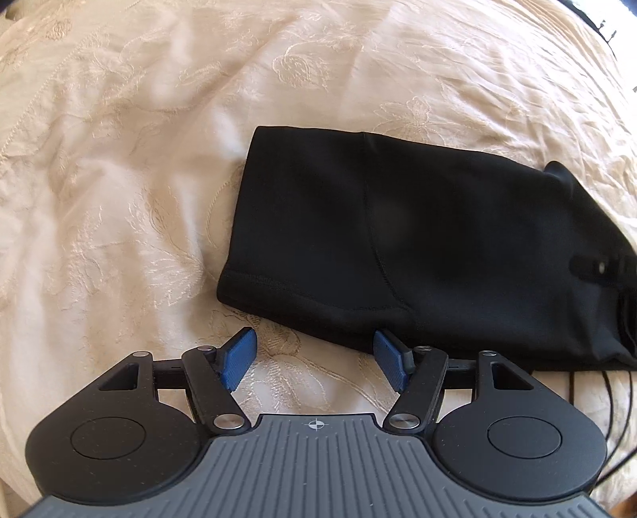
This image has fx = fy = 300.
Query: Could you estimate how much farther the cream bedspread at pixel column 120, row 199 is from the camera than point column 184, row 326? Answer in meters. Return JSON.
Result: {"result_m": 0.029}
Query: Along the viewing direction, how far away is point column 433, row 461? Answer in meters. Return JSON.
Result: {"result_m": 0.048}
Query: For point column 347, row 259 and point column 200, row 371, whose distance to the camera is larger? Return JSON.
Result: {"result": "point column 347, row 259"}
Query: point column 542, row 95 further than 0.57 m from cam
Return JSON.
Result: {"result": false}
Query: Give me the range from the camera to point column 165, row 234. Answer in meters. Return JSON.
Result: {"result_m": 0.186}
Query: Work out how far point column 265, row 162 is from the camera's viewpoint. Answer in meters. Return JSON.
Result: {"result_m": 0.202}
